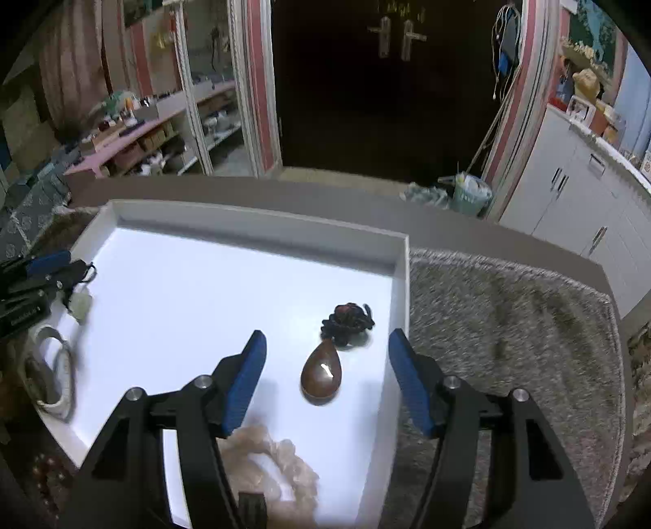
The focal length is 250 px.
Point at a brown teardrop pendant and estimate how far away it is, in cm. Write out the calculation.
Location: (321, 377)
Edges: (303, 366), (342, 377)
Size in the image = sqrt((342 - 303)^2 + (377 - 366)^2) = 41 px
Real size: about 2.4 cm
Depth = focal length * real size / size in the image = 250 * 2.4 / 41 = 14.6 cm
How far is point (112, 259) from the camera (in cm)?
20.2
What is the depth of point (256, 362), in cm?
10.0
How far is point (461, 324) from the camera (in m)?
0.172
